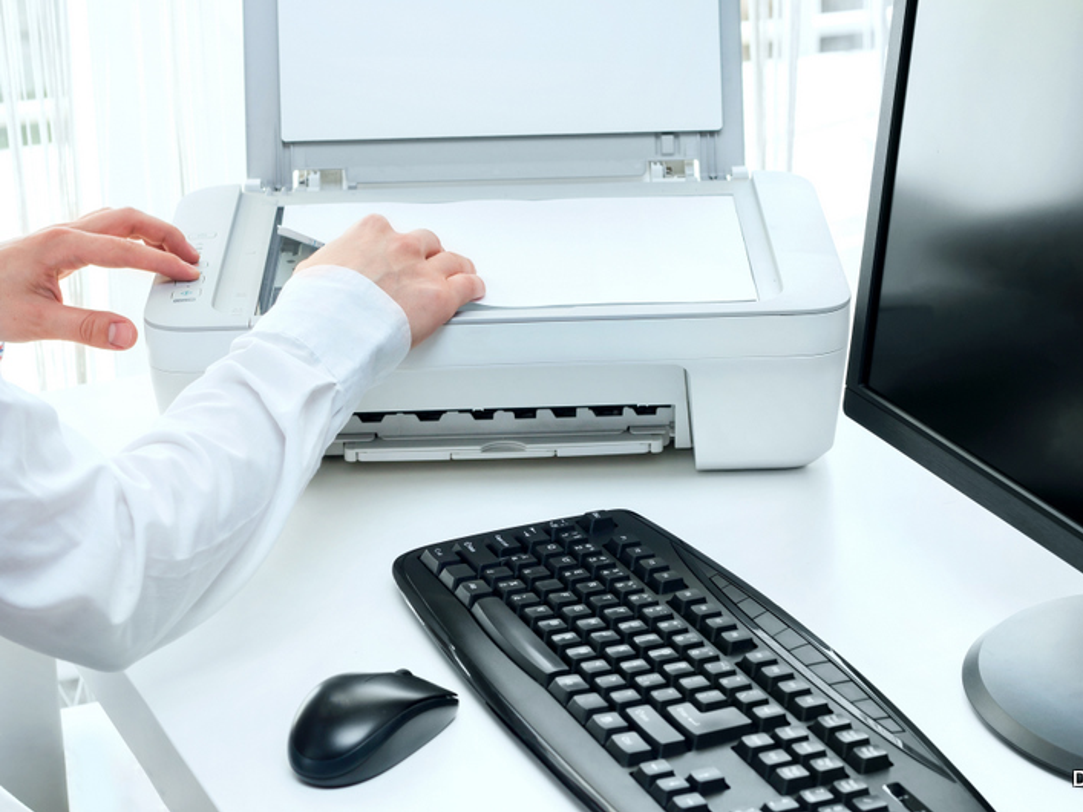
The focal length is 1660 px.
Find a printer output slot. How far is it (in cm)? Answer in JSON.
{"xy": [506, 432], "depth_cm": 109.3}
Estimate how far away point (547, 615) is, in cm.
85.6
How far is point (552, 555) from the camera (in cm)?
91.2
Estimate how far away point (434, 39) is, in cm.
118.4
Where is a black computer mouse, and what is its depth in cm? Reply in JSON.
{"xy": [365, 725], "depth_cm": 78.4}
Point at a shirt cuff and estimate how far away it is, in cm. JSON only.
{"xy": [342, 324], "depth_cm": 95.7}
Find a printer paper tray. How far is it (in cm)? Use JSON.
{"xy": [507, 446], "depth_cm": 108.2}
